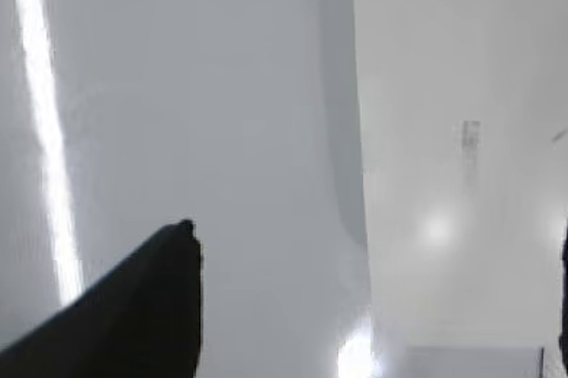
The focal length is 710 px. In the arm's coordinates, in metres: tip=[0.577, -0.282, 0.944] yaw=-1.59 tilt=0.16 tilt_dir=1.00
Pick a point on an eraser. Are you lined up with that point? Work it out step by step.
Eraser: pixel (469, 122)
Going straight down, the gripper lands at: (413, 110)
Gap right in the picture: about 0.015 m
Gap up in the picture: about -0.003 m
Picture right, in the arm's axes = (cos(yaw), sin(yaw)) = (cos(-1.59), sin(-1.59)) = (-0.019, -1.000)
Picture up, in the arm's axes = (-sin(yaw), cos(yaw)) = (1.000, -0.019)
Move = gap right * picture right + gap up * picture up = 0.015 * (-0.019, -1.000) + (-0.003) * (1.000, -0.019) = (-0.003, -0.015) m
Target = tip + move = (0.577, -0.282) + (-0.003, -0.015) = (0.574, -0.297) m
Distance to move = sqrt((-0.003)^2 + (-0.015)^2) = 0.015 m
Lined up (within 0.02 m)? 0.015 < 0.02, so yes
